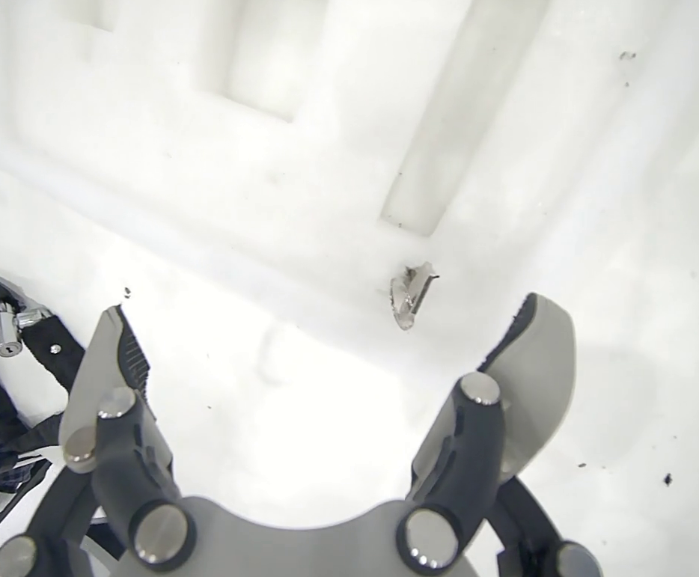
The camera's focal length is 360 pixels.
**Question:** Let me know the depth of the small silver key @ (x=410, y=287).
**Answer:** approximately 15.3 cm

**Question:** Let me know the depth of the surface at (x=414, y=169).
**Answer:** approximately 14.3 cm

**Question:** Let me know the depth of the white foam block @ (x=141, y=156).
**Answer:** approximately 16.6 cm

**Question:** Let me know the depth of the surface at (x=66, y=234).
**Answer:** approximately 23.8 cm

